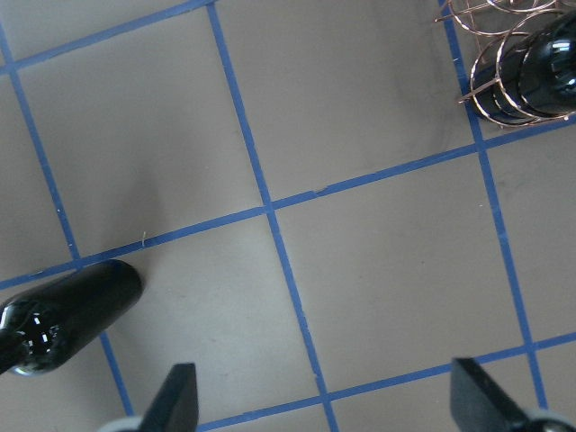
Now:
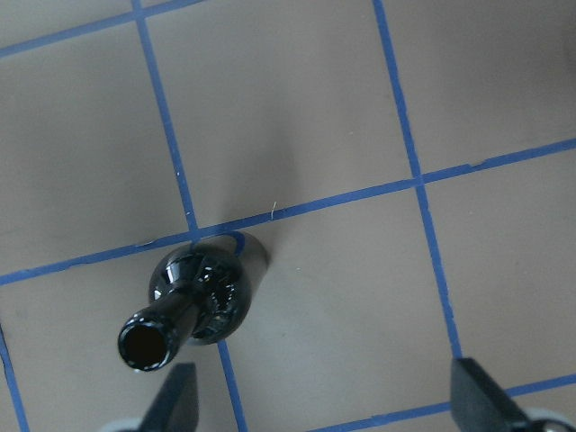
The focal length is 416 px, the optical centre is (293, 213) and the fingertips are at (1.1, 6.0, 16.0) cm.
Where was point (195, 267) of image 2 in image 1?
[24, 313]
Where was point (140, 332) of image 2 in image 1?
out of view
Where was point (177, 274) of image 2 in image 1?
[8, 320]
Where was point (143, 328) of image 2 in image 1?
out of view
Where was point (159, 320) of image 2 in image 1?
out of view
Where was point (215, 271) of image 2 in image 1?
[42, 316]
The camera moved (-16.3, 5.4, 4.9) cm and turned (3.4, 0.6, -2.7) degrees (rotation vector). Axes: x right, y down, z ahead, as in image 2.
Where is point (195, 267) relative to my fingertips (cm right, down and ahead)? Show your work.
Same point in image 1: (24, 313)
Lens distortion: small
Corrected for the turn = (24, 313) rotated by (-3.4, -0.6, 2.7) degrees = (8, 327)
Parallax in x = 8 - 195 = -187 px
Pixels from centre = 8 - 293 = -285 px
Depth = (focal length * move right - pixels from centre * move ahead) / parallax = (416 * (-16.3) - (-285) * 4.9) / (-187) = (-6780.8 - (-1396.5)) / (-187) = -5384.3 / (-187) = 28.8 cm
Right of the camera = (x - centre x) * depth / focal length = (195 - 293) * 28.8 / 416 = -6.8 cm
Down from the camera = (y - centre y) * depth / focal length = (267 - 213) * 28.8 / 416 = 3.7 cm
From the fingertips = (right, down, depth) - fingertips = (-6.8, 3.7, 28.8) - (1.1, 6.0, 16.0) = (-7.9, -2.3, 12.8) cm
If I closed now, would that point be between the fingertips? no
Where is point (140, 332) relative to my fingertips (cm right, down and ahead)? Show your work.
Same point in image 1: out of view, so can't triangulate
Depth by eye ≈ 19.8 cm
Right of the camera = (x - centre x) * depth / focal length = (140 - 293) * 19.8 / 416 = -7.3 cm
Down from the camera = (y - centre y) * depth / focal length = (332 - 213) * 19.8 / 416 = 5.7 cm
From the fingertips = (right, down, depth) - fingertips = (-7.3, 5.7, 19.8) - (1.1, 6.0, 16.0) = (-8.4, -0.3, 3.8) cm
If I closed now, would that point be between the fingertips? no
